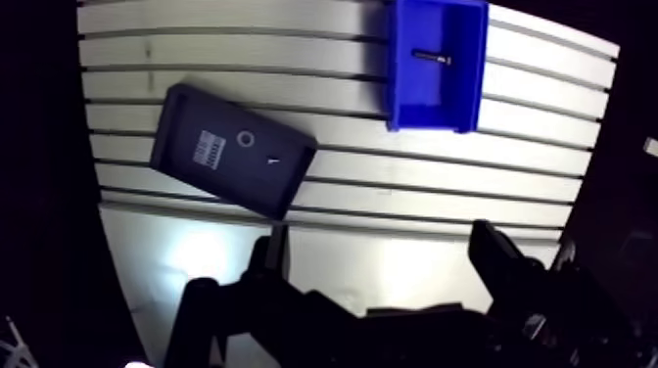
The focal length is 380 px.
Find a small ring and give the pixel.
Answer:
(247,138)

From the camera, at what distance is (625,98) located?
4.176ft

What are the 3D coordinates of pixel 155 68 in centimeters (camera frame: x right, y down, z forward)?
(-21.9, -16.5, 46.5)

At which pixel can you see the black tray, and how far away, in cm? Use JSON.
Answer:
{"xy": [186, 112], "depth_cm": 48.3}

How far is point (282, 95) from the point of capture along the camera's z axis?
0.473m

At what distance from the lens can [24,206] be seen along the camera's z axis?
143.9 centimetres

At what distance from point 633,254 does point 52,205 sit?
3.236 m

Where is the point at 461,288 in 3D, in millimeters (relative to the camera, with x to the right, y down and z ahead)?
(254, 173, 599)

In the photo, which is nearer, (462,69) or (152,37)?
(462,69)

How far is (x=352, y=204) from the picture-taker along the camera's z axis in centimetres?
54.4

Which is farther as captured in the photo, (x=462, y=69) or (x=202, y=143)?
(x=202, y=143)

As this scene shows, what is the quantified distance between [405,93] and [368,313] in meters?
0.383

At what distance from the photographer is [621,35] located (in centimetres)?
108.2

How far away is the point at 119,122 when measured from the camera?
0.501 m

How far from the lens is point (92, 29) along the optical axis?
43.2 centimetres

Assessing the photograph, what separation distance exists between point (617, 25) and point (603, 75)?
1.159m

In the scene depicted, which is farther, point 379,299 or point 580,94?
point 379,299

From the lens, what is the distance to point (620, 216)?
1.577 metres

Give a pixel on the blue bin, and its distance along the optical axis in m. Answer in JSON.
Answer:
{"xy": [437, 102], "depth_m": 0.461}

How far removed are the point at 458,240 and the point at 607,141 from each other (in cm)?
147.0

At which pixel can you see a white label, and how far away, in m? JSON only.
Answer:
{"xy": [208, 148], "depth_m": 0.507}
